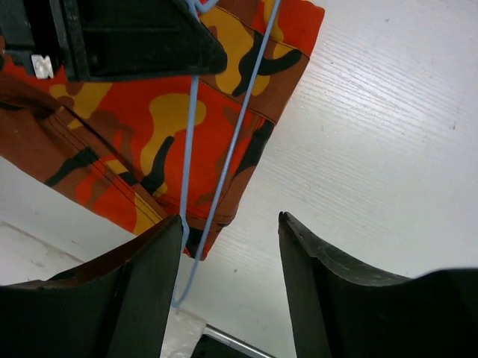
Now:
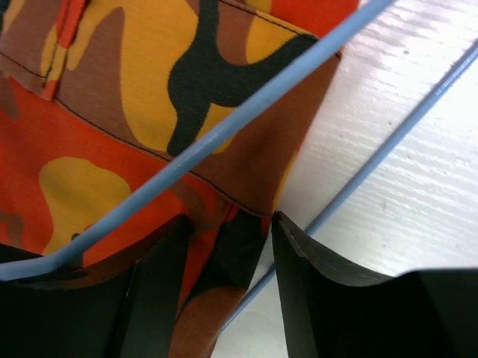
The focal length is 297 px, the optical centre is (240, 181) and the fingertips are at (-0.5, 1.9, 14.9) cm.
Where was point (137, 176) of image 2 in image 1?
[215, 105]
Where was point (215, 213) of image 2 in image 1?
[251, 127]
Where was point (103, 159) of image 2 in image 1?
[197, 94]
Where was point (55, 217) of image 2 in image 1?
[156, 127]
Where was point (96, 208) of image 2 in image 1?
[185, 121]
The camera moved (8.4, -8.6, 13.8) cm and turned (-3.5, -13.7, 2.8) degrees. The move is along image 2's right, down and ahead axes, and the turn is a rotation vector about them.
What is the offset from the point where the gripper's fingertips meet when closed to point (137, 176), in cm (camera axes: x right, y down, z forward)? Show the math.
Same point in image 1: (215, 105)
Lens distortion: small
Without the rotation = (215, 105) rotated by (3.5, 13.7, -2.8) degrees = (282, 84)
Disparity in x = 282 - 137 = 145 px
Pixels from centre = 282 - 240 = 42 px
Depth = (focal length · move right - pixels from centre · move ahead) / disparity = (297 · 8.4 - 42 · 13.8) / 145 = (2494.8 - 579.6) / 145 = 1915.2 / 145 = 13.2 cm
Right of the camera = (x - centre x) · depth / focal length = (137 - 240) · 13.2 / 297 = -4.6 cm
Down from the camera = (y - centre y) · depth / focal length = (176 - 181) · 13.2 / 297 = -0.2 cm
Offset = (right, down, depth) - fingertips = (-4.6, -0.2, 13.2) - (-0.5, 1.9, 14.9) = (-4.1, -2.1, -1.7) cm
Between the fingers? no
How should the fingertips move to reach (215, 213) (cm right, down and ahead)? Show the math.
Same point in image 1: (251, 127)
Lens distortion: small
Without the rotation = (251, 127) rotated by (3.5, 13.7, -2.8) degrees = (321, 103)
Disparity in y = 103 - 213 = -110 px
Pixels from centre = 103 - 181 = -78 px
Depth = (focal length · move down - pixels from centre · move ahead) / disparity = (297 · (-8.6) - (-78) · 13.8) / (-110) = (-2554.2 - (-1076.4)) / (-110) = -1477.8 / (-110) = 13.4 cm
Right of the camera = (x - centre x) · depth / focal length = (215 - 240) · 13.4 / 297 = -1.1 cm
Down from the camera = (y - centre y) · depth / focal length = (213 - 181) · 13.4 / 297 = 1.4 cm
Offset = (right, down, depth) - fingertips = (-1.1, 1.4, 13.4) - (-0.5, 1.9, 14.9) = (-0.6, -0.5, -1.5) cm
Between the fingers? maybe
